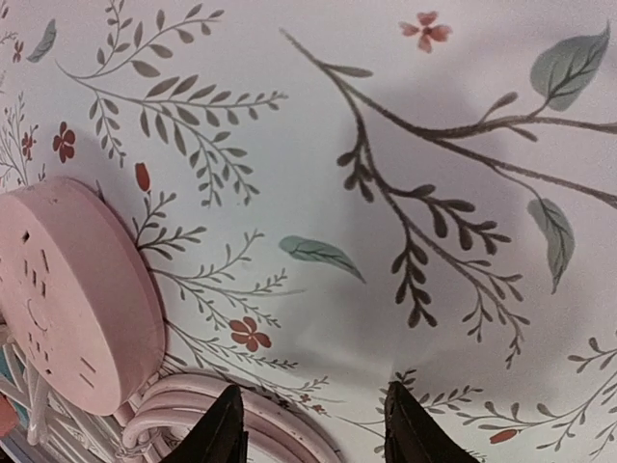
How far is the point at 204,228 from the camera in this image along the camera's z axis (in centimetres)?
9.6

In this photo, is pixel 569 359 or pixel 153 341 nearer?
pixel 569 359

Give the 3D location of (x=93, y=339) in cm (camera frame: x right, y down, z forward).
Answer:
(-6.9, 3.5, 8.6)

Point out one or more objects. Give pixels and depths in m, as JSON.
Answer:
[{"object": "hub", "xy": [67, 289], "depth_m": 0.083}]

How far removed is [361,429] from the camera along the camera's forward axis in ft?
0.34

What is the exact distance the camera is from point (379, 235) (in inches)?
3.26

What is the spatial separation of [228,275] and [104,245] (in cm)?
4.3

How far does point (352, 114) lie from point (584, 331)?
0.10m

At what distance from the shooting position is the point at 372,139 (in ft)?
0.25

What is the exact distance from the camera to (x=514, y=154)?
0.07 meters

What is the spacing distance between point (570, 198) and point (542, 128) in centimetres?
2.0

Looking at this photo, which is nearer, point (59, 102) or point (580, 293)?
point (580, 293)

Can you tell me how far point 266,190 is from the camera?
0.286ft

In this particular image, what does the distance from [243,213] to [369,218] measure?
0.115 ft

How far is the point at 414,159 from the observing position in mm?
75

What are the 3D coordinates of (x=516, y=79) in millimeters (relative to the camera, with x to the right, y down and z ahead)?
(49, -36, 62)

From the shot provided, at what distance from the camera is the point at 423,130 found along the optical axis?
0.237ft
